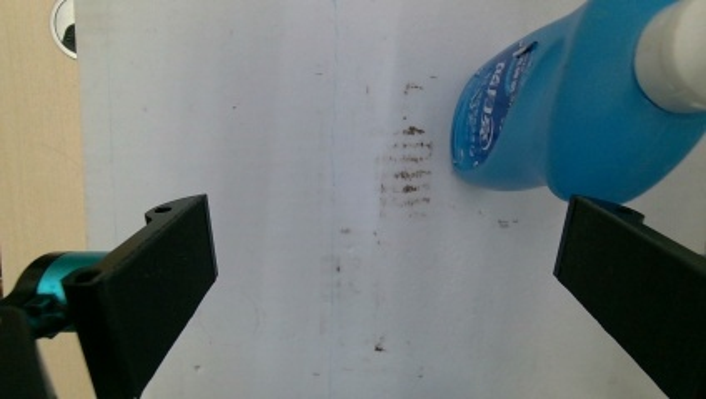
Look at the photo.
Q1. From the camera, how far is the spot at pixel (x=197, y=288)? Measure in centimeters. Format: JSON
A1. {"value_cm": 9.1}

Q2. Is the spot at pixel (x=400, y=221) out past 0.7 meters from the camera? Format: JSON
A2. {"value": false}

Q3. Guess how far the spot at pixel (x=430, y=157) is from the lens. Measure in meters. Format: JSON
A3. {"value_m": 0.284}

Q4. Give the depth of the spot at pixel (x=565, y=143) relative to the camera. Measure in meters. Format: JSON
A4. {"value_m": 0.129}

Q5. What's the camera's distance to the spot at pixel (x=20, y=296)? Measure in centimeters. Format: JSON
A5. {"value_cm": 6.8}

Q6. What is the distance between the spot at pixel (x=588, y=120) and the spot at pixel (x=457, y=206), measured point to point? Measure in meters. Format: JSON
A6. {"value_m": 0.170}

